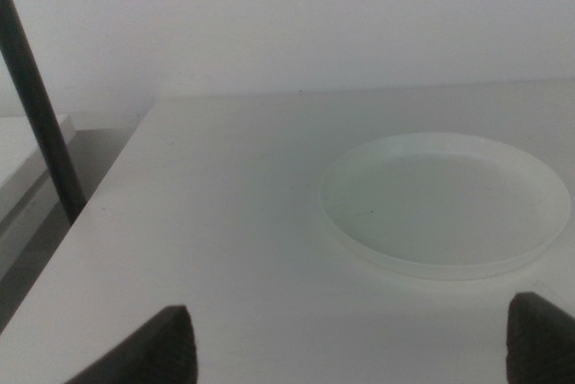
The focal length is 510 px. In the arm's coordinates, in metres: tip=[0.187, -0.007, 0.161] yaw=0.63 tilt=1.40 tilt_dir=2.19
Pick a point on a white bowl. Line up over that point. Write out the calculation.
White bowl: at (447, 205)
Going straight down, the gripper lands: below the picture
Gap right in the picture ≈ 0.082 m
Gap up in the picture ≈ 0.258 m
Picture right, in the arm's axes = (cos(yaw), sin(yaw)) = (cos(0.63), sin(0.63)) = (0.808, 0.589)
Picture up, in the arm's axes = (-sin(yaw), cos(yaw)) = (-0.589, 0.808)
Move = gap right * picture right + gap up * picture up = 0.082 * (0.808, 0.589) + 0.258 * (-0.589, 0.808) = (-0.086, 0.257) m
Target = tip + move = (0.187, -0.007) + (-0.086, 0.257) = (0.101, 0.250) m
Length of the move = sqrt((-0.086)^2 + 0.257^2) = 0.271 m
Lined up to begin with (within 0.02 m)? 0.271 >= 0.02, so no
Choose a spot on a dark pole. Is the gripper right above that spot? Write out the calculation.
Dark pole: at (33, 108)
Going straight down, the gripper lands: below the picture
Gap right in the picture ≈ -0.239 m
Gap up in the picture ≈ 0.303 m
Picture right, in the arm's axes = (cos(yaw), sin(yaw)) = (cos(0.63), sin(0.63)) = (0.808, 0.589)
Picture up, in the arm's axes = (-sin(yaw), cos(yaw)) = (-0.589, 0.808)
Move = gap right * picture right + gap up * picture up = -0.239 * (0.808, 0.589) + 0.303 * (-0.589, 0.808) = (-0.372, 0.104) m
Target = tip + move = (0.187, -0.007) + (-0.372, 0.104) = (-0.185, 0.097) m
Length of the move = sqrt((-0.372)^2 + 0.104^2) = 0.386 m
Lined up (within 0.02 m)? 0.386 >= 0.02, so no
